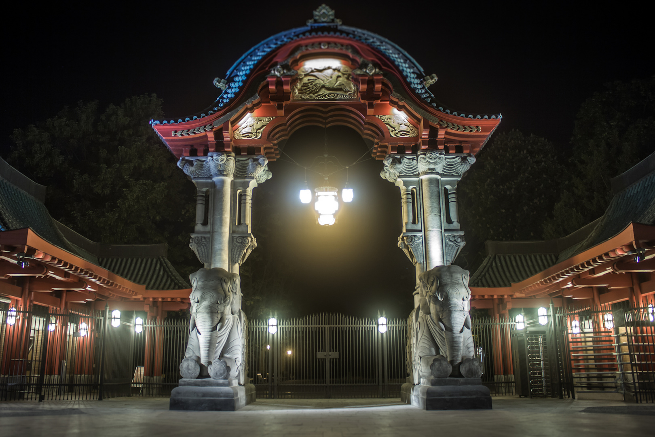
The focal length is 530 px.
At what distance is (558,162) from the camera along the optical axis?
92.2 feet

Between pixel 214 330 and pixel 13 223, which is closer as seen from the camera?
pixel 214 330

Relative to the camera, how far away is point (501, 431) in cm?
661

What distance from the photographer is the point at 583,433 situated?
620 centimetres

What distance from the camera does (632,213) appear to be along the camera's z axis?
12898mm

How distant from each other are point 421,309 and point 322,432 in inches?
169

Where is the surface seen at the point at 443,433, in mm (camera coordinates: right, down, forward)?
(1403, 2608, 6473)

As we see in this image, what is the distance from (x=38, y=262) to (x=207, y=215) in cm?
371

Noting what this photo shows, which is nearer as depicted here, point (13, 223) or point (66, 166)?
point (13, 223)

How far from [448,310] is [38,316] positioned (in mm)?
9798

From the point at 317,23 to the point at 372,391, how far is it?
1081 centimetres

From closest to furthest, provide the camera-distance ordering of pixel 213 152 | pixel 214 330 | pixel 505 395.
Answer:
pixel 214 330 < pixel 213 152 < pixel 505 395

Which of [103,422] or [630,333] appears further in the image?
[630,333]

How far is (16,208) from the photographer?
13688 millimetres

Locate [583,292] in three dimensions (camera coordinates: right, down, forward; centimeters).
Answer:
(706, 205, 1475)

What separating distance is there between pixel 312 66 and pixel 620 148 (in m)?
17.0

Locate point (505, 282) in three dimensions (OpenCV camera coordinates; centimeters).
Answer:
(581, 210, 1748)

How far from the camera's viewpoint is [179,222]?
25.6 metres

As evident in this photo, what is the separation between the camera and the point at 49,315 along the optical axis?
11.8 meters

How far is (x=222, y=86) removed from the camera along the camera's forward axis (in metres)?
11.8

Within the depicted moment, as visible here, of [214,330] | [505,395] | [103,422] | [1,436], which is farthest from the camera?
[505,395]

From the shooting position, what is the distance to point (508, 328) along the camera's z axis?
1694 centimetres

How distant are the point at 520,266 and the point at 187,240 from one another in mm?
13785
